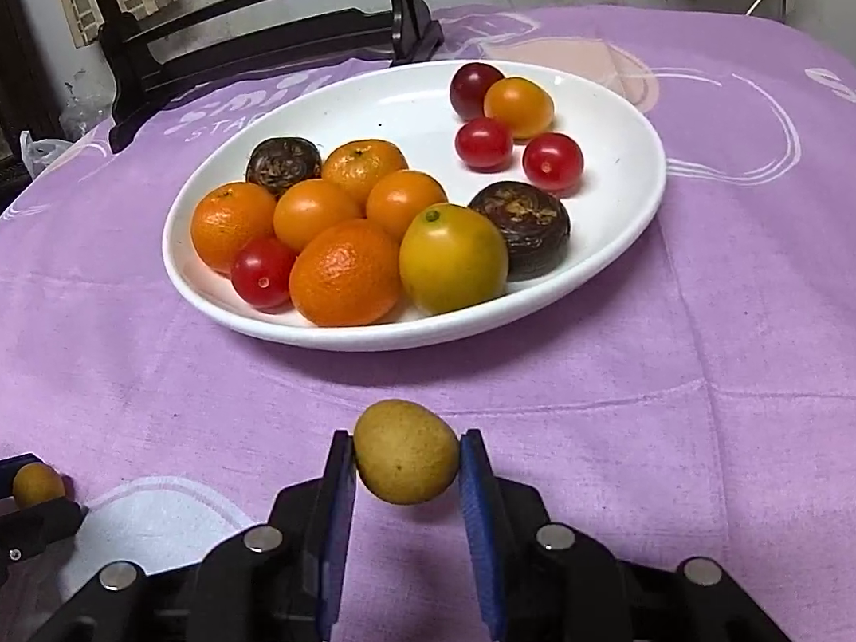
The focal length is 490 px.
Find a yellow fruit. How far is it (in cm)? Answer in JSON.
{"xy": [406, 451], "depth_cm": 10.7}
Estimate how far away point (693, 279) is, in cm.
17.5
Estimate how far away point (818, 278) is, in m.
0.156
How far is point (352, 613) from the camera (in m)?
0.124
